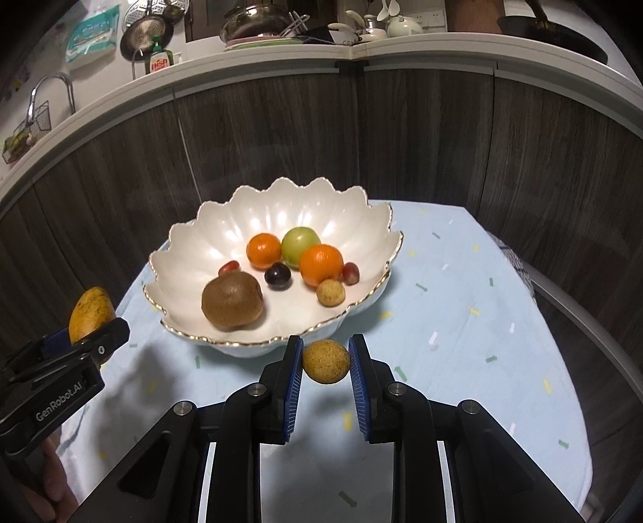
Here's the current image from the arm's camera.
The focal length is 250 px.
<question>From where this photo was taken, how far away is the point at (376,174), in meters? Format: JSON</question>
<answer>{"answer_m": 0.618}</answer>
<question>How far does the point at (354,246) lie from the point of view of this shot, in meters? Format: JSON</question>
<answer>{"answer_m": 0.304}</answer>
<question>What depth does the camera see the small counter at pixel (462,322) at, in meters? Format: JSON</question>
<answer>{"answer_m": 0.220}</answer>
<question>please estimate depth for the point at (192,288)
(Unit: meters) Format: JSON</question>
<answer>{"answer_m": 0.266}</answer>
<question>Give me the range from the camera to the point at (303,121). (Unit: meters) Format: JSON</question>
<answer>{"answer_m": 0.508}</answer>
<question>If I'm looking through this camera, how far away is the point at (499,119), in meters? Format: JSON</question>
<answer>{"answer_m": 0.266}</answer>
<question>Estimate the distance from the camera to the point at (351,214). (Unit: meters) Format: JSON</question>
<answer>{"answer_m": 0.320}</answer>
